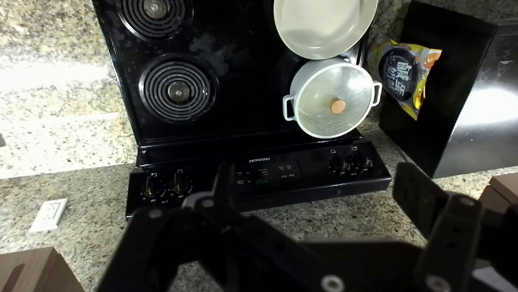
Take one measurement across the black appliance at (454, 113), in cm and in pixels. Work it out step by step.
Physical span ≈ 45.2 cm
Edges: (440, 177), (476, 18)
Span in pixels = sqrt((476 - 440)^2 + (177 - 18)^2) = 163 px
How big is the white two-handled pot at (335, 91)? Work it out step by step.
Physical span ≈ 22.8 cm
Edges: (308, 134), (353, 64)
Span in pixels = sqrt((353 - 308)^2 + (134 - 64)^2) = 83 px
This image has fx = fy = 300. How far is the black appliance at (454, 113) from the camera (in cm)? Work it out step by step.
Distance = focal length * physical span / span in pixels = 300 * 45.2 / 163 = 83.2 cm
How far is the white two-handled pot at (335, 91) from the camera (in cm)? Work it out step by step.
Distance = focal length * physical span / span in pixels = 300 * 22.8 / 83 = 82.4 cm
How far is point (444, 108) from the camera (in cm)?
83.2
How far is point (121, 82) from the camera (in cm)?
81.1
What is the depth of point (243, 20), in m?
0.785
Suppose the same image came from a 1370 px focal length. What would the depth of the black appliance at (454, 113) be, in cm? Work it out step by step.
Distance = focal length * physical span / span in pixels = 1370 * 45.2 / 163 = 379.9 cm
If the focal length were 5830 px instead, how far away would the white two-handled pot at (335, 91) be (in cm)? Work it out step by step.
Distance = focal length * physical span / span in pixels = 5830 * 22.8 / 83 = 1601.5 cm
